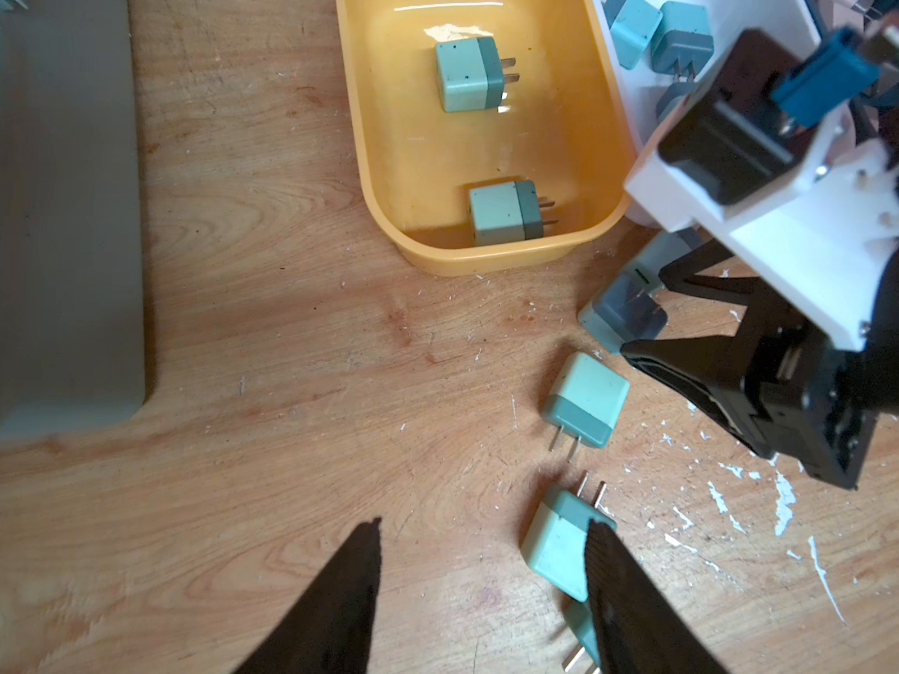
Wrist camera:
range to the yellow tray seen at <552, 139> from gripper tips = 11.2in
